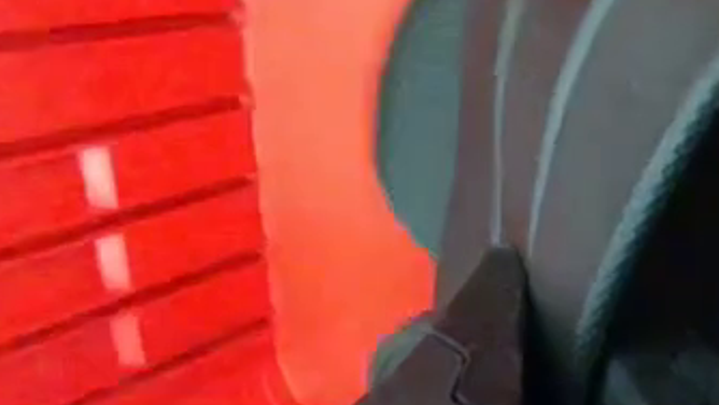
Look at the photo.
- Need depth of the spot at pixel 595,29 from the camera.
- 8.9 centimetres.
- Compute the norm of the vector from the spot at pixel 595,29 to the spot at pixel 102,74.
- 16.1 centimetres.
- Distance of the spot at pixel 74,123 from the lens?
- 21.0 centimetres.
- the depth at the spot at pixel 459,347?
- 7.1 centimetres.
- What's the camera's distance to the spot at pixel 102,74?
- 21.1 centimetres.
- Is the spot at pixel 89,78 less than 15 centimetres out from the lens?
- No.
